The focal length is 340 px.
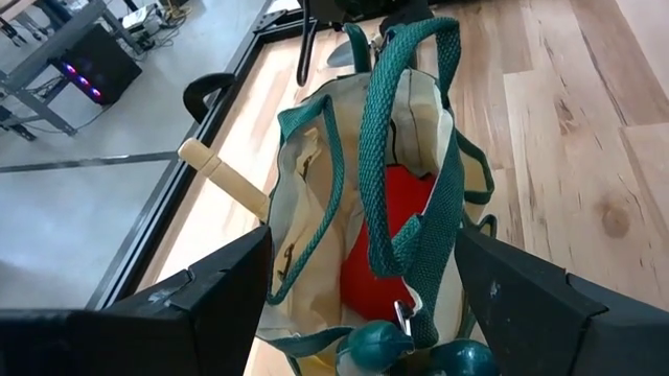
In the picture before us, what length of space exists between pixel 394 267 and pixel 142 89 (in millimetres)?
3570

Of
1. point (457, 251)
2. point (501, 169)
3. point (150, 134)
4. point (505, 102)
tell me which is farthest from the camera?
point (150, 134)

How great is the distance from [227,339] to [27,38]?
159.15 inches

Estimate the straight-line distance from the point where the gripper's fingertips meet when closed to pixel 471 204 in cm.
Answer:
12.7

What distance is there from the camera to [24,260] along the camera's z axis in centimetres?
203.2

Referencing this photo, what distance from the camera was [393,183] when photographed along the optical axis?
0.852 feet

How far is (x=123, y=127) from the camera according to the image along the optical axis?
2.710 m

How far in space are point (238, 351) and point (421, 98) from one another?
19.6 centimetres

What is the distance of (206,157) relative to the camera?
238 millimetres

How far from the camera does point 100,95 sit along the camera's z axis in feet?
10.029

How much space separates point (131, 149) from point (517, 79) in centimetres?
269.0

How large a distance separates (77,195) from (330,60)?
2.480 meters

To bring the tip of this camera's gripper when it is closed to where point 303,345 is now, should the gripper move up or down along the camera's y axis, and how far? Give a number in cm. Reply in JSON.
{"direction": "down", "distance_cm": 4.9}

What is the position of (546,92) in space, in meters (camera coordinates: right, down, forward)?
(0.232, -0.109, 0.372)

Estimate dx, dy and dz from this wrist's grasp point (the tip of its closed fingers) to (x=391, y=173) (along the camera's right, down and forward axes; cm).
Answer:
(3.3, -3.2, 15.5)

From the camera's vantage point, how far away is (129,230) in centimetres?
190.3

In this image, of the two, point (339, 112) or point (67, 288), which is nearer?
point (339, 112)

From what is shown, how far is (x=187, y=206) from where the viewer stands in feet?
1.530

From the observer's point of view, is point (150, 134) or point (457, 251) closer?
point (457, 251)

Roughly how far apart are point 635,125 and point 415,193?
239mm

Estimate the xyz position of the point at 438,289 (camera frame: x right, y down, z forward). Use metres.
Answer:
(0.046, 0.045, 0.152)

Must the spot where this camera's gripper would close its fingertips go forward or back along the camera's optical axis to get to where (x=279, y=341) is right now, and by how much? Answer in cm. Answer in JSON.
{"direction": "forward", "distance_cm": 4.3}

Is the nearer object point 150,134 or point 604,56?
point 604,56

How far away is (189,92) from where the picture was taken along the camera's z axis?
58.6 cm

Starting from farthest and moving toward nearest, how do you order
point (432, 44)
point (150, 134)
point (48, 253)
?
point (150, 134)
point (48, 253)
point (432, 44)

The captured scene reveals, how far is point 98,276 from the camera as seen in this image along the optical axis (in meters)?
1.752

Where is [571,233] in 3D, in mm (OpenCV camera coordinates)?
(195, 35, 278)
